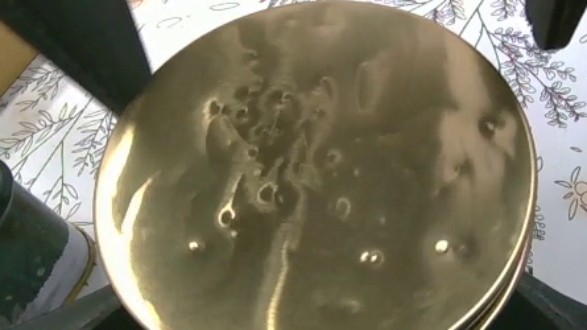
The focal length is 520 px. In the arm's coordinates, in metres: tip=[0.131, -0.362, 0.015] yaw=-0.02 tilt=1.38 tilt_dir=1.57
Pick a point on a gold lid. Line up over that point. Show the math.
Gold lid: pixel (317, 184)
Spot straight below the gripper: (332, 265)
Error right in the image ≈ 0.004 m
Error up in the image ≈ -0.009 m (as if seen from straight overhead; perspective puts the point's pixel above the landing spot)
Image right, in the arm's axes = (cos(yaw), sin(yaw)) = (cos(-0.02), sin(-0.02)) = (1.000, -0.020)
Image up, in the arm's axes = (-sin(yaw), cos(yaw)) = (0.020, 1.000)
Move = error right * image right + error up * image up = 0.004 * (1.000, -0.020) + (-0.009) * (0.020, 1.000) = (0.004, -0.009) m
New position = tip + move = (0.131, -0.362) + (0.004, -0.009) = (0.135, -0.371) m
Length of the move = sqrt(0.004^2 + (-0.009)^2) = 0.010 m
Lined up before the move (within 0.02 m)? 0.010 < 0.02, so yes
